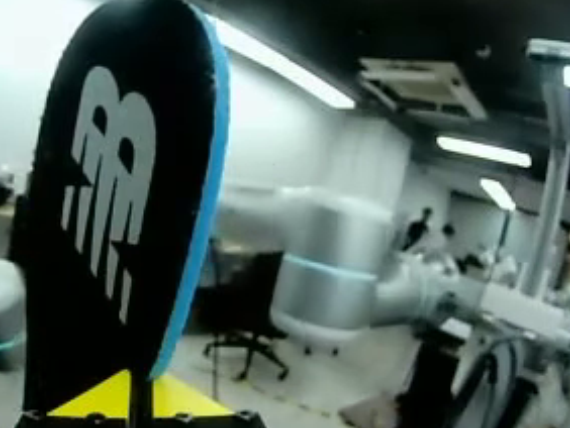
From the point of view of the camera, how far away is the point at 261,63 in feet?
13.823

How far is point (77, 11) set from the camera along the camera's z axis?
9.012ft

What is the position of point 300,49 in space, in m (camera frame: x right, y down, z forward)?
(0.223, -1.604, 4.038)

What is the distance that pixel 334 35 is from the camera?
14.246 ft

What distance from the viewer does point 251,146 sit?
4.275 m

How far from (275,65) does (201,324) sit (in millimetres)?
2445

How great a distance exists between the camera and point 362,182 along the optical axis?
17.172 ft

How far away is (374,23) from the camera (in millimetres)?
3953

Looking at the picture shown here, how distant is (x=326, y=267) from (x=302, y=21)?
4035mm

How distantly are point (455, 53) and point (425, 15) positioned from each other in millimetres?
461

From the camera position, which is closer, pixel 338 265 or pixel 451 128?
pixel 338 265

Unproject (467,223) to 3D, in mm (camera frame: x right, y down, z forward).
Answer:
(3241, 158, 6982)

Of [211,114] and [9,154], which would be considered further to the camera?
[9,154]

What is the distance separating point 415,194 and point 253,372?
4413 mm

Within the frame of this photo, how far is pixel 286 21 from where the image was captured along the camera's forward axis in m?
3.858

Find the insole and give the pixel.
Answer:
(114, 176)

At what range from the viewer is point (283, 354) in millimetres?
3535
